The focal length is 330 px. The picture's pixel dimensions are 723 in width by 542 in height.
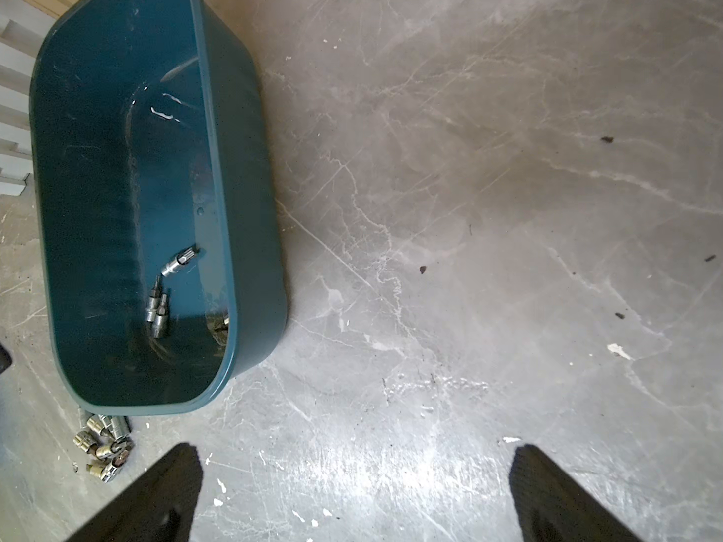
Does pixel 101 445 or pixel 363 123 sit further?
pixel 101 445

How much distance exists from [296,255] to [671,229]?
7.96 inches

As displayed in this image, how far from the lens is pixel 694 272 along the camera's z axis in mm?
160

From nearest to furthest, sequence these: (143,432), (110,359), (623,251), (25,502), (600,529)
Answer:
(600,529) < (623,251) < (110,359) < (143,432) < (25,502)

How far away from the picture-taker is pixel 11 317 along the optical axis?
36.3cm

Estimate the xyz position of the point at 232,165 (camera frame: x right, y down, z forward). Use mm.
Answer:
(-72, -55, 182)

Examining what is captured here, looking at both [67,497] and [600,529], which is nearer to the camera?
[600,529]

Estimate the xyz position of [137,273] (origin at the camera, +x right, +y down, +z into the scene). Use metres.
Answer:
(-0.190, 0.002, 0.276)

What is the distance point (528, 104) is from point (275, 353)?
0.212 metres

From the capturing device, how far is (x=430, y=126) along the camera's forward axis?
201 mm

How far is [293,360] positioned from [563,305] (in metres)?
0.167

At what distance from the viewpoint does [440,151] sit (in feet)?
0.652

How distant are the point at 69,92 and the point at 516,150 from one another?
1.033 feet

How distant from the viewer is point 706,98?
15.8 cm

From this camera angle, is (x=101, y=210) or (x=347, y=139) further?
(x=101, y=210)

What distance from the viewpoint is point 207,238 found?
25.5cm

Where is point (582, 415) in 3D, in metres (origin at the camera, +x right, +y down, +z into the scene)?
(0.111, 0.068, 0.175)

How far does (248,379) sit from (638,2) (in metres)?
0.304

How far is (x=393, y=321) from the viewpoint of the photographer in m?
0.209

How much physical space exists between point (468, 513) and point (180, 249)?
0.263m

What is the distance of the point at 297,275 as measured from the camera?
0.232 meters

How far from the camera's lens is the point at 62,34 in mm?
217

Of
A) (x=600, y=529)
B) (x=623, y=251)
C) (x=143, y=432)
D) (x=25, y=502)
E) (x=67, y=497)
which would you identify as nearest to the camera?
(x=600, y=529)
